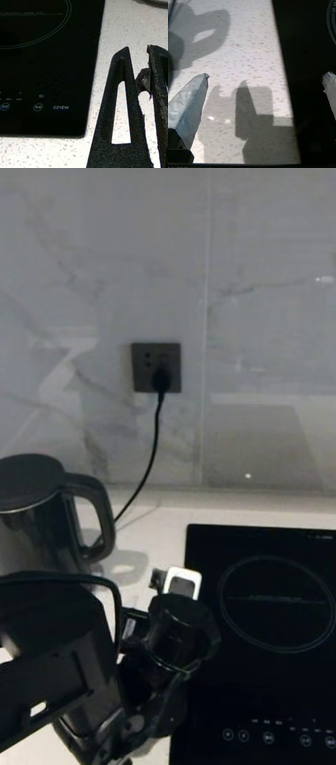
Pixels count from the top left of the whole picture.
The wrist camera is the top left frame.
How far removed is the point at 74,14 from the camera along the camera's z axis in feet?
1.743

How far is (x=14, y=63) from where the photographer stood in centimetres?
46.8

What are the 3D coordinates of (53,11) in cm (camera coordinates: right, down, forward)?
(-5.7, -13.7, 54.5)

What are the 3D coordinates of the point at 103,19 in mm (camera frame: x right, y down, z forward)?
(36, -116, 516)

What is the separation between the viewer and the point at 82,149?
0.359 metres

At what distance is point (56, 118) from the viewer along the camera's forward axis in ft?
1.274

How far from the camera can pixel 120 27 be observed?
0.497m

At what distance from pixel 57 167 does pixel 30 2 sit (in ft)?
1.138

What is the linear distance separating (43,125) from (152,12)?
285 millimetres

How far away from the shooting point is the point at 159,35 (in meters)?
0.470

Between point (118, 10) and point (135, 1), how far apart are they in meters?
0.042

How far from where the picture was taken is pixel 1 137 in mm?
387

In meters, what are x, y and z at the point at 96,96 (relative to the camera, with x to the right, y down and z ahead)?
(0.018, 0.017, 0.406)

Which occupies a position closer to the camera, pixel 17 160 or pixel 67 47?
pixel 17 160

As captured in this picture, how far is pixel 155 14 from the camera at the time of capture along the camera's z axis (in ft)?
1.662

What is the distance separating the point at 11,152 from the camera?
37.1 centimetres

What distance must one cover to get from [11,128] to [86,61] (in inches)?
5.71

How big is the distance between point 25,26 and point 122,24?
6.83 inches

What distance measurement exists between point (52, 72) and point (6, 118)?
92 mm
